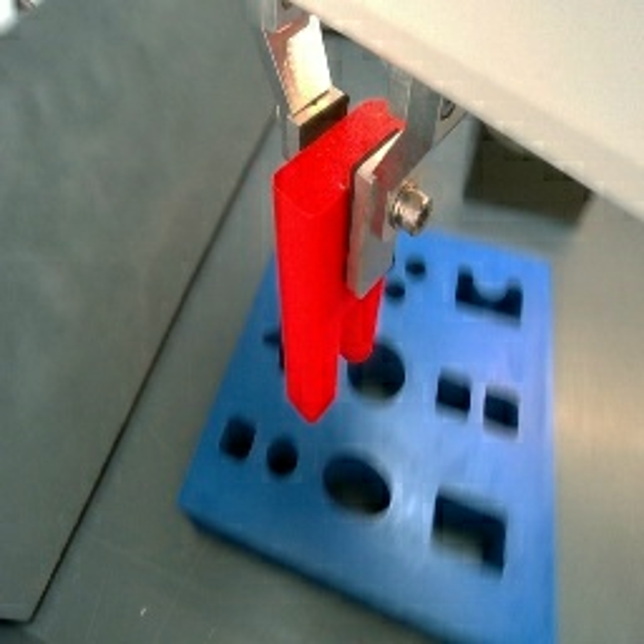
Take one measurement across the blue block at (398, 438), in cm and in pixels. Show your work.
True span ≈ 23.4 cm
Endpoints: (202, 438), (549, 438)
Apparent span = 549 - 202 = 347 px
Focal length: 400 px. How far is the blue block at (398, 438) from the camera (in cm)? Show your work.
Depth = focal length × true span / apparent span = 400 × 23.4 / 347 = 27.0 cm
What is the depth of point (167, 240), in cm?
38.1
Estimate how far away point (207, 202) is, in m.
0.422
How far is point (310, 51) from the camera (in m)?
0.124
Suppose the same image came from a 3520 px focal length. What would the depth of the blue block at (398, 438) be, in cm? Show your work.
Depth = focal length × true span / apparent span = 3520 × 23.4 / 347 = 237.4 cm
